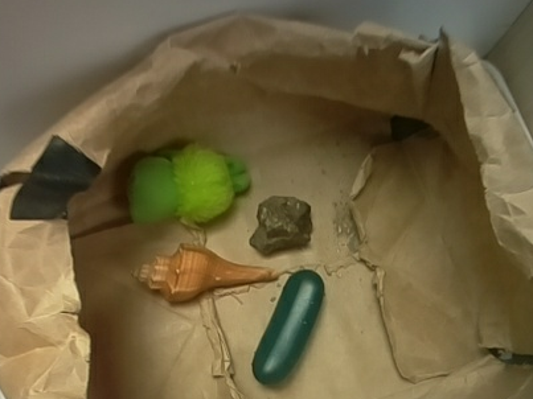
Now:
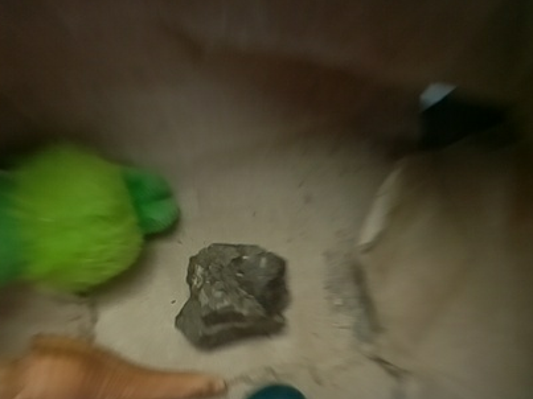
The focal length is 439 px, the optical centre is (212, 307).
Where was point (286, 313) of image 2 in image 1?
[310, 236]
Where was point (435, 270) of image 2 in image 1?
[396, 210]
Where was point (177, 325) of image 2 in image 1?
[250, 243]
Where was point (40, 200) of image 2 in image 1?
[186, 173]
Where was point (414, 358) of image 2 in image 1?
[383, 260]
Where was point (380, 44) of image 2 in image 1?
[355, 93]
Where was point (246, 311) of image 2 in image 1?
[289, 229]
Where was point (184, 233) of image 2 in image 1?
[253, 192]
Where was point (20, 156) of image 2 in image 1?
[173, 151]
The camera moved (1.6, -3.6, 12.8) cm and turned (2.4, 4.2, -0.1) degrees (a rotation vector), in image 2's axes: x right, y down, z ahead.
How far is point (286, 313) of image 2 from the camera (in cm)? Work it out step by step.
Same point in image 1: (310, 236)
Lens distortion: small
Corrected for the turn = (310, 236) rotated by (-2.4, -4.2, 0.1) degrees = (276, 256)
Disparity in y = 256 - 313 = -57 px
Pixels from centre = 256 - 307 = -51 px
Depth = (focal length · move down - pixels from centre · move ahead) / disparity = (439 · (-3.6) - (-51) · 12.8) / (-57) = (-1580.4 - (-652.8)) / (-57) = -927.6 / (-57) = 16.3 cm
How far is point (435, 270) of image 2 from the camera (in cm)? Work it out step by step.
Same point in image 1: (396, 210)
Lens distortion: small
Corrected for the turn = (396, 210) rotated by (-2.4, -4.2, 0.1) degrees = (358, 232)
Disparity in x = 358 - 435 = -77 px
Pixels from centre = 358 - 212 = 146 px
Depth = (focal length · move right - pixels from centre · move ahead) / disparity = (439 · 1.6 - 146 · 12.8) / (-77) = (702.4 - 1868.8) / (-77) = -1166.4 / (-77) = 15.1 cm
